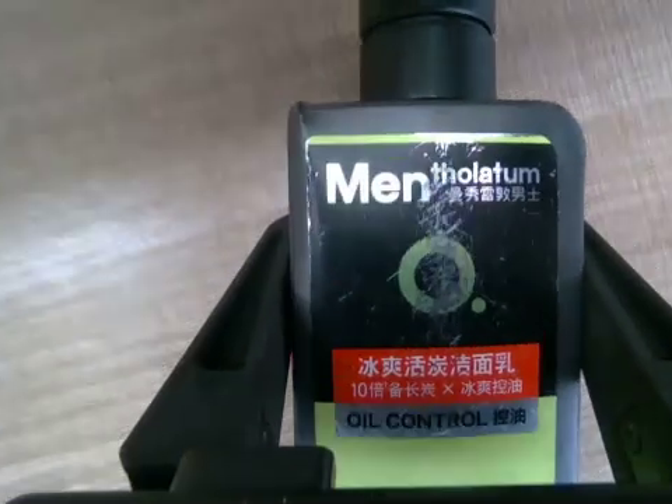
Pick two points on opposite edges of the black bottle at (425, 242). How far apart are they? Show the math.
Physical size ≈ 6.1 cm
Edge pixels: (292, 245), (583, 240)
Apparent size = √((583 − 292)² + (245 − 240)²) = 291 px
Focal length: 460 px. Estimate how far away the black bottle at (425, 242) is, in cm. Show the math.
Distance from the camera = focal length × physical size / apparent size = 460 × 6.1 / 291 = 9.6 cm
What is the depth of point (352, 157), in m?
0.092
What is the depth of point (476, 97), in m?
0.098
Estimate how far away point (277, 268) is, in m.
0.100
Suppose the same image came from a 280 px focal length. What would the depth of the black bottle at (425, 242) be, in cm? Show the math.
Distance from the camera = focal length × physical size / apparent size = 280 × 6.1 / 291 = 5.9 cm
